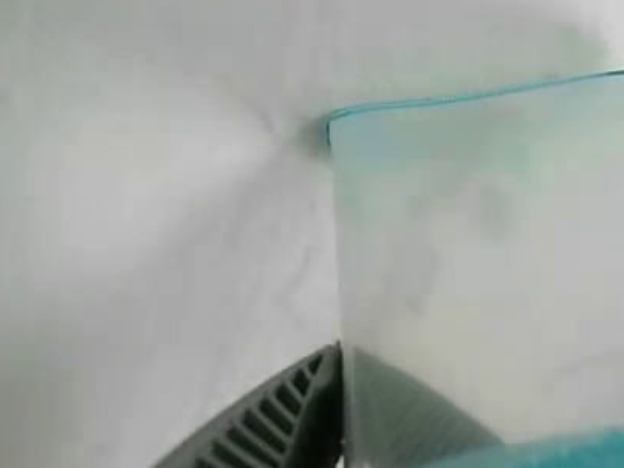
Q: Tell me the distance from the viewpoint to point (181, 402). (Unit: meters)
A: I'd estimate 0.280 meters.
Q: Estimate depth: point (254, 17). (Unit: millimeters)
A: It's 278 millimeters away.
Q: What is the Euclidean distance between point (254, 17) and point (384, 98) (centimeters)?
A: My estimate is 6.0 centimeters.
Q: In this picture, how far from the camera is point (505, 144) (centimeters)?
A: The camera is 24.8 centimeters from point (505, 144).
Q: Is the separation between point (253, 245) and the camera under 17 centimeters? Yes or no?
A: no
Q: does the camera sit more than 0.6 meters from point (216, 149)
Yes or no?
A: no
